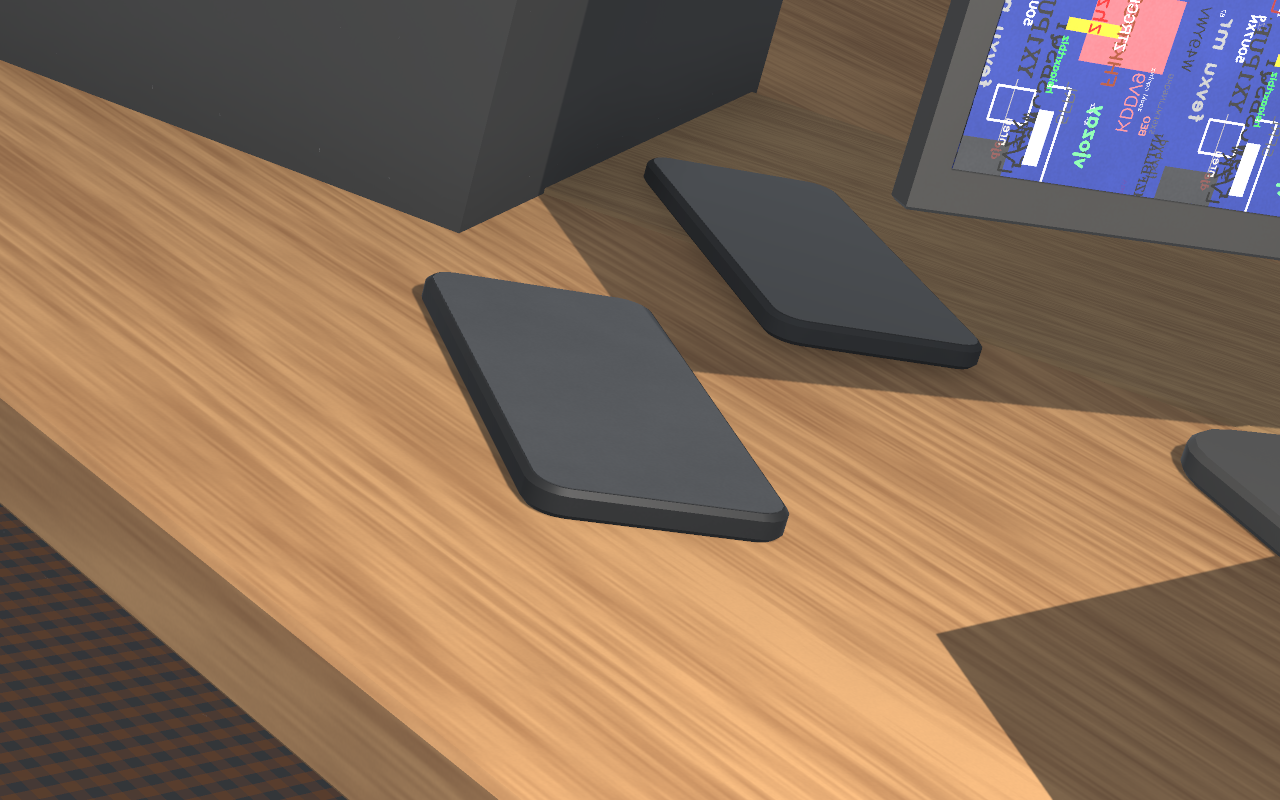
From point (640,383), how far is the phone at (599,411), in centimeters? Just the number. Answer: 3.0
Is point (1081,48) nearer to the point the photo was taken from than point (651,371)? True or false? Answer: true
Report the depth value at point (560,42). I need it in centimeters. Just the number. Answer: 85.3
I'd like the distance from the camera to the phone at (599,411). I need it in centimeters. Just the number. Answer: 69.6
From the viewpoint of this shot, is point (950,168) under 100 centimeters away? True or false? Answer: true
Checking: how far is point (640,383) from my camera right now, in centimeters? Just the number. Answer: 72.4
What is the true 3D distance from point (422,62) to point (1081,48), in centimeters? Just the number. Answer: 25.6
